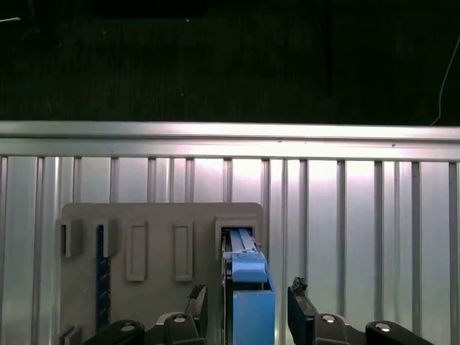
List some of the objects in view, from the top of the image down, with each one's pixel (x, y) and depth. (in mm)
1. gray plastic holder: [157, 253], 284 mm
2. dark blue strip: [103, 296], 267 mm

